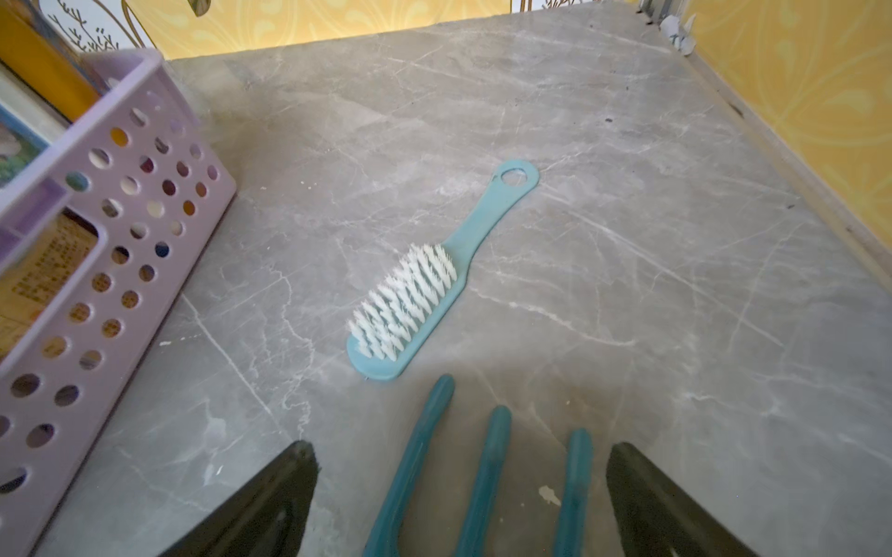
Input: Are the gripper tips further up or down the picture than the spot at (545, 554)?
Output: In the picture, the gripper tips appear further up.
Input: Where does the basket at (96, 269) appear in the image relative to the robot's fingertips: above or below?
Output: The basket at (96, 269) appears above the robot's fingertips in the image.
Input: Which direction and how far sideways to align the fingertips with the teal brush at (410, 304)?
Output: Maybe 2.3 cm left.
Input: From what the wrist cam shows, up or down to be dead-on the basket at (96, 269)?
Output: Shift up.
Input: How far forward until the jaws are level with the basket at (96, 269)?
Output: Still 6.1 cm.
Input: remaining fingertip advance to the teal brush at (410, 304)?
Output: Approximately 7.4 cm.
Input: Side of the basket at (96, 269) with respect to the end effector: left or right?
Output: I'd say left.
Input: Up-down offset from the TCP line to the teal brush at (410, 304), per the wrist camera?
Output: Around 0.6 cm up, I think.
